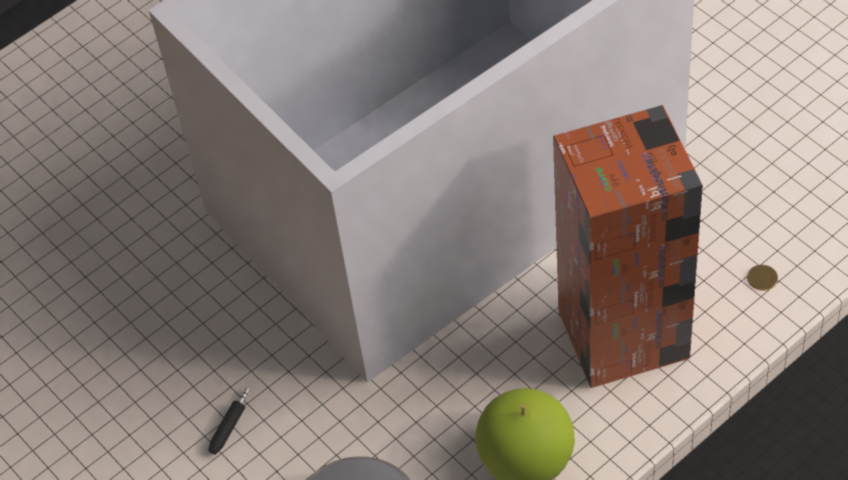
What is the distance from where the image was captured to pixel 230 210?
53.28 inches

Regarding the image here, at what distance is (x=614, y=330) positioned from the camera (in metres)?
1.247

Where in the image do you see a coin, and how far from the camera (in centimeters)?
[762,277], 133.8 centimeters

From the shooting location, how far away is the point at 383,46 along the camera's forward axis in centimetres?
140.9

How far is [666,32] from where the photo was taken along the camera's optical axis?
4.185 feet

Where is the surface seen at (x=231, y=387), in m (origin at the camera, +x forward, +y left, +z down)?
(1.320, 0.135, 0.103)

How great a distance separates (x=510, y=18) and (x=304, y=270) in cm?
32.4

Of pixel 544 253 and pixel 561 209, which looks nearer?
pixel 561 209

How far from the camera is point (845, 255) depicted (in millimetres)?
1346

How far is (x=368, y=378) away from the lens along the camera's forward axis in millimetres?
1311

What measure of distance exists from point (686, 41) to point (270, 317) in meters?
0.352

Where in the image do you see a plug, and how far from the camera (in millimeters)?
[227,424], 1292 millimeters

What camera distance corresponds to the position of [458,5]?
4.718ft

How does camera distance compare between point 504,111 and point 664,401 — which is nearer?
point 504,111

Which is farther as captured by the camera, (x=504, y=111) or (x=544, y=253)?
(x=544, y=253)

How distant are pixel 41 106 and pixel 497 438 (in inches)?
19.54

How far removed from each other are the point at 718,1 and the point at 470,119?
389 millimetres

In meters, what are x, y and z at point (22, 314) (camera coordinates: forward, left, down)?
(1.370, 0.291, 0.054)

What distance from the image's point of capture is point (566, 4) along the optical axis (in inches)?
55.21
